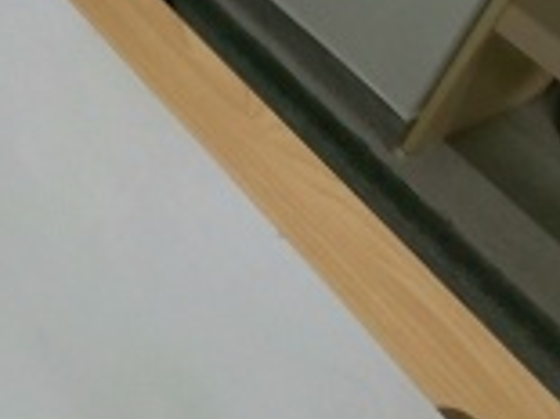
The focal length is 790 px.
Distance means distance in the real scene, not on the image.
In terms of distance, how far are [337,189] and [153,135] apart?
0.13 meters

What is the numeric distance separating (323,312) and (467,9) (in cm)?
116.9

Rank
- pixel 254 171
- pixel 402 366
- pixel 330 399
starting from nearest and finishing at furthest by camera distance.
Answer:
1. pixel 330 399
2. pixel 402 366
3. pixel 254 171

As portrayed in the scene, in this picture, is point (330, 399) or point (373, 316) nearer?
point (330, 399)

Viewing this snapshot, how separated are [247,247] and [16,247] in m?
0.13

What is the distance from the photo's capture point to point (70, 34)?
0.52 metres

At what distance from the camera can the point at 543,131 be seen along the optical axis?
195.2 cm

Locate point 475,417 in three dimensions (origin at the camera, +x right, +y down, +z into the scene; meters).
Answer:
(0.105, 0.114, 0.444)

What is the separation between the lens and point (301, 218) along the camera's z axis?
19.79 inches

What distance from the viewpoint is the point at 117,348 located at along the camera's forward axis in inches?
14.29

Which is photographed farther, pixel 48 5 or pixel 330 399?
pixel 48 5

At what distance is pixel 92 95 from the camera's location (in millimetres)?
480

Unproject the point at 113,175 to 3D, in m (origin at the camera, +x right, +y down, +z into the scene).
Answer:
(-0.095, -0.020, 0.440)

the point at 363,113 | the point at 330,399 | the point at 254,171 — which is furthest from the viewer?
the point at 363,113

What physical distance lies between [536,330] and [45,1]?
1.17m

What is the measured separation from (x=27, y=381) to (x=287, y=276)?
0.16 m

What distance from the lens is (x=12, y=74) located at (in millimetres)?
467

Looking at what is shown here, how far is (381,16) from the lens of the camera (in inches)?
62.92

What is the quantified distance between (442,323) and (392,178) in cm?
114.8

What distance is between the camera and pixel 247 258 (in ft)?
1.43

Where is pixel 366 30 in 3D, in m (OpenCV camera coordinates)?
(0.173, -0.367, 1.631)

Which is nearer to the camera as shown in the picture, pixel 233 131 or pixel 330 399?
pixel 330 399

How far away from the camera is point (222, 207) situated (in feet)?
1.49
